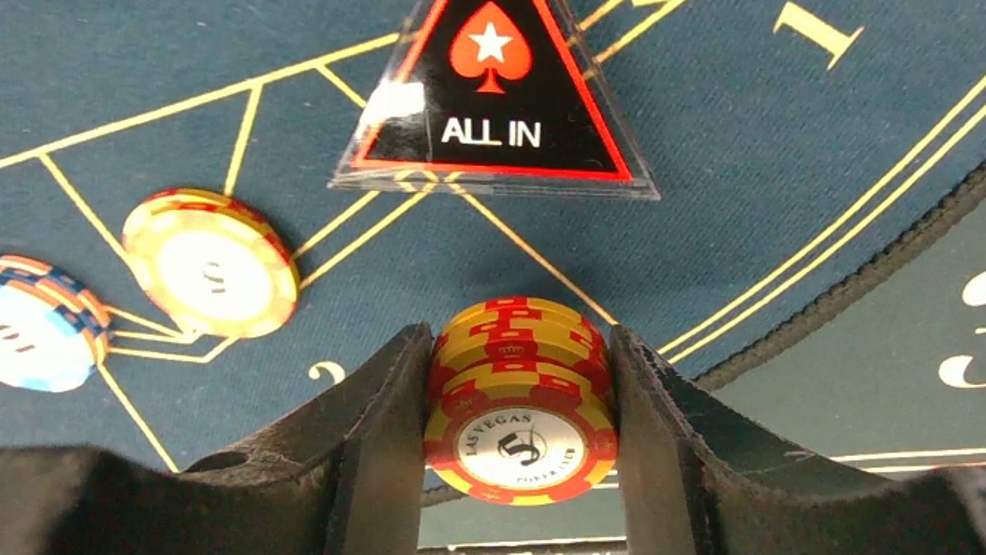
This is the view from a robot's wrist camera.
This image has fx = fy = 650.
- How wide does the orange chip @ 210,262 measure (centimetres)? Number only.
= 4.3
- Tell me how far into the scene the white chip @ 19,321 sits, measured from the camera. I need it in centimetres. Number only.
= 16.4
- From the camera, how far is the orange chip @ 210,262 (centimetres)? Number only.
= 15.3
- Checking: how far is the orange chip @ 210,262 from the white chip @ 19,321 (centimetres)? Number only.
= 5.8
